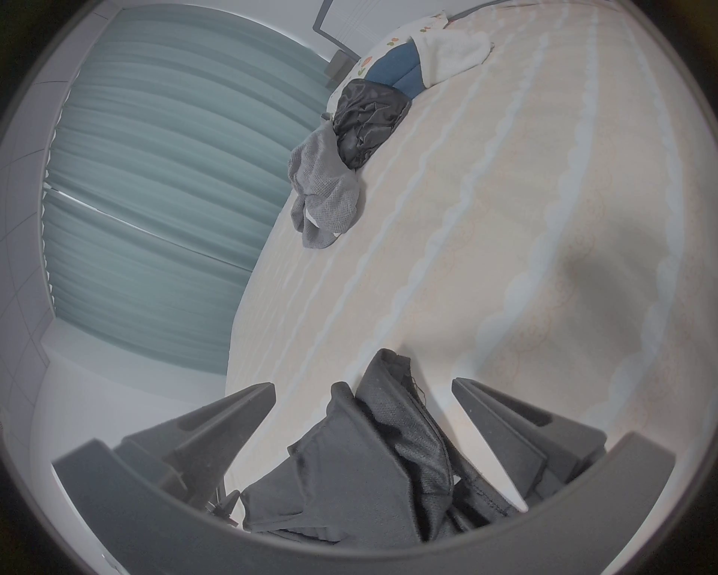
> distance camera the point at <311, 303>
11.8in
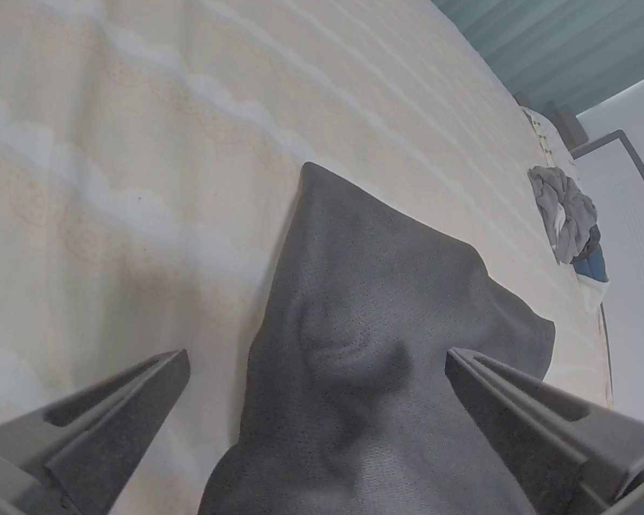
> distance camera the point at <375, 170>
7.3in
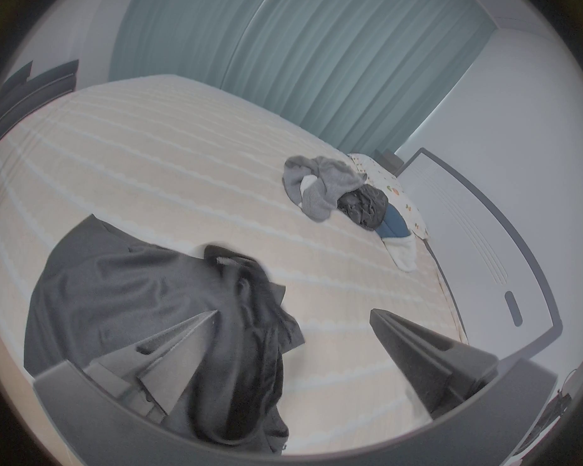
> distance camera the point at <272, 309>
7.3in
